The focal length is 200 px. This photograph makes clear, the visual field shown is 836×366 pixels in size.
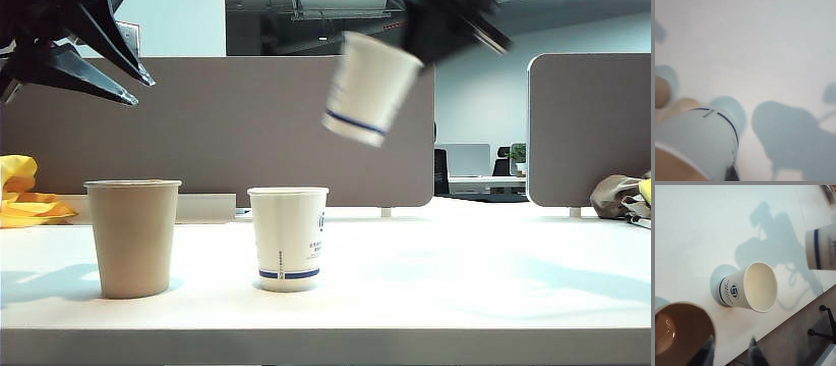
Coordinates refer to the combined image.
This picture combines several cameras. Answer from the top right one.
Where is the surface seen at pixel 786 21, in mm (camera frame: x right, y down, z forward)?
(60, -101, 289)

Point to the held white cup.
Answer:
[687, 147]

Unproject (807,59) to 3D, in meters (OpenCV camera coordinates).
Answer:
(0.086, -0.042, 0.274)

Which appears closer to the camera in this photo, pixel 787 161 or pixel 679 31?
pixel 787 161

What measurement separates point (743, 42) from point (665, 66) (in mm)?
156

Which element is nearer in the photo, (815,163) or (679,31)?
(815,163)

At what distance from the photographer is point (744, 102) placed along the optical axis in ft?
0.990

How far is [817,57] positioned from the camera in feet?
0.885

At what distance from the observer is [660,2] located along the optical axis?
379 millimetres

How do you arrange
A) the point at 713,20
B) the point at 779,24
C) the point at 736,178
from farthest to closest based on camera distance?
the point at 713,20
the point at 779,24
the point at 736,178

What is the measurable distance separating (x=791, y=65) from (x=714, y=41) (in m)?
0.135

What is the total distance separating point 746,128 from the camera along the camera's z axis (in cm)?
29.7

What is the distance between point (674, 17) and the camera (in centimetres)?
36.4

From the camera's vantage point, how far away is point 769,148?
0.925 ft

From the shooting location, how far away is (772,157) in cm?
27.9

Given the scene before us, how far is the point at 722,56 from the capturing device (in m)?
0.322

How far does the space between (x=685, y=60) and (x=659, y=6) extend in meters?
0.127

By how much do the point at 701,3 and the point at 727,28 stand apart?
7.2 cm
